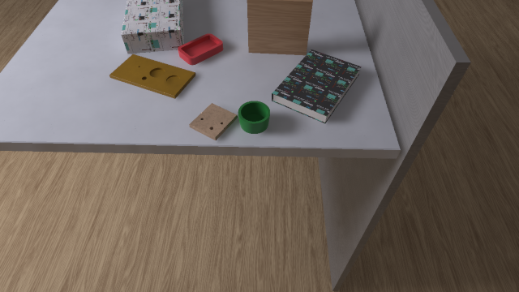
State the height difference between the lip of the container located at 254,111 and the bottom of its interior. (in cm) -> Approx. 2.9 cm.
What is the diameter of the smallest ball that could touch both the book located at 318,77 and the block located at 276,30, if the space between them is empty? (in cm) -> Approx. 1.1 cm.
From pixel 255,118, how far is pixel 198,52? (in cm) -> Approx. 25.3 cm.
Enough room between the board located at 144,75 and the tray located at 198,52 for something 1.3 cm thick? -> Yes.
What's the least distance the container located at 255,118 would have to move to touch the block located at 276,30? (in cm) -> Approx. 20.0 cm.
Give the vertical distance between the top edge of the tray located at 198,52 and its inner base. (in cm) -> Approx. 1.1 cm.
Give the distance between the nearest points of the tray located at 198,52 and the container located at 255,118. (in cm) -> Approx. 20.1 cm.
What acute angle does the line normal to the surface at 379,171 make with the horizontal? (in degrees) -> Approx. 0°.
